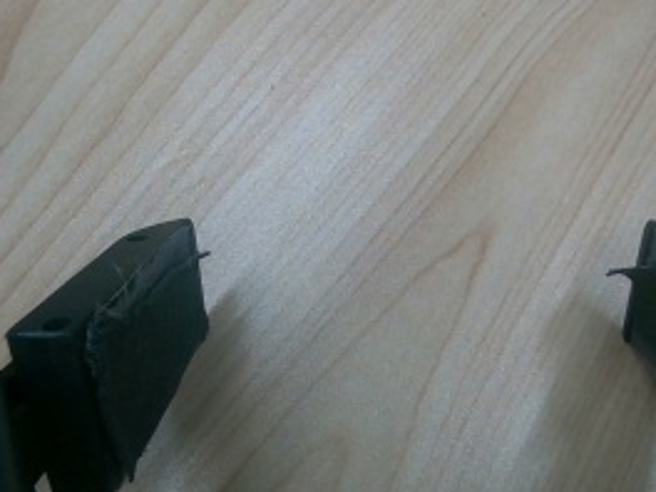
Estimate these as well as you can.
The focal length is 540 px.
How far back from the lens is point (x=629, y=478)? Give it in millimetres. 85 mm
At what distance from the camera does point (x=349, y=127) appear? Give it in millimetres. 121 mm
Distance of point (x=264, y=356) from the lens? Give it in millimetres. 99 mm
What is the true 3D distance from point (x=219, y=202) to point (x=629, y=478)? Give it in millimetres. 92 mm
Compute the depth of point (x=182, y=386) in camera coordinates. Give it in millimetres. 98 mm
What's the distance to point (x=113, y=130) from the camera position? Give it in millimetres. 125 mm
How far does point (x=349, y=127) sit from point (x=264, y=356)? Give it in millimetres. 54 mm
